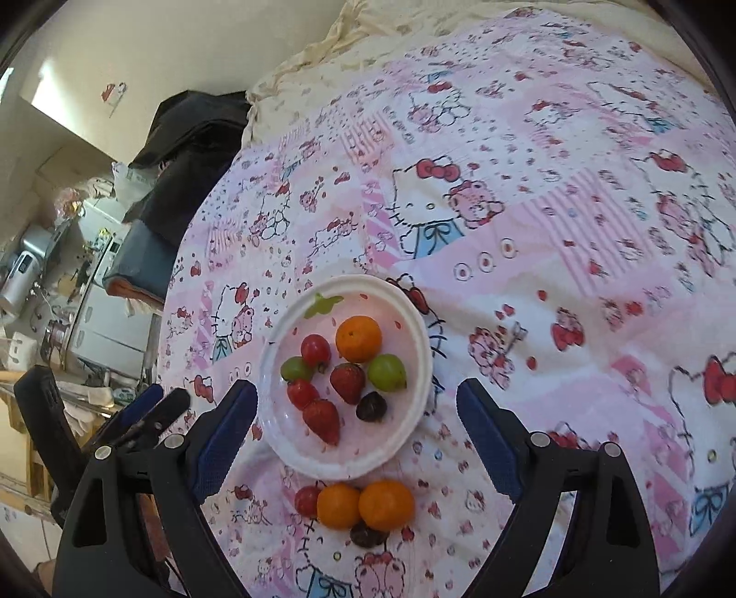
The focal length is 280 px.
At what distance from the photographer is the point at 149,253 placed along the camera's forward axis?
1.668ft

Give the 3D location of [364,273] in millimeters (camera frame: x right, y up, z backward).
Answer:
(8, 32, -285)

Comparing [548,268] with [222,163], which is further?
[222,163]

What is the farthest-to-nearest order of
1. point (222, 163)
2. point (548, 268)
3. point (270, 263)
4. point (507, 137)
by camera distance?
point (222, 163) → point (270, 263) → point (507, 137) → point (548, 268)

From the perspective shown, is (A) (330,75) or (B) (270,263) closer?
(B) (270,263)

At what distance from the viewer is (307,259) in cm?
34.9

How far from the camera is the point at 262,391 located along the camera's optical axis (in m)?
0.292

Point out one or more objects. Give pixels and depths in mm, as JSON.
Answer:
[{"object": "red fruit", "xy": [306, 500], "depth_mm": 209}, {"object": "dark fruit", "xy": [371, 406], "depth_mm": 225}, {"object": "white plate", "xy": [416, 345], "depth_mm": 225}]

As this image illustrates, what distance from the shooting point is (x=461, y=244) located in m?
0.231

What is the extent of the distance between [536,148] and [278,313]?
0.348m

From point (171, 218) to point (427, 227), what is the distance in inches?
25.59

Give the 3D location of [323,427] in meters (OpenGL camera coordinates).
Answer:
(-0.030, -0.108, -0.235)

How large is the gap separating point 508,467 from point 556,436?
109 mm

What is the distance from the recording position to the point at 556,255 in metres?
0.171

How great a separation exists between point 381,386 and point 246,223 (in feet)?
1.341

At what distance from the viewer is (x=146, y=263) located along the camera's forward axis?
49.6cm

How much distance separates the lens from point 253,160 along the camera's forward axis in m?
0.637

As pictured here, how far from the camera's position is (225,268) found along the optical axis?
18.00 inches
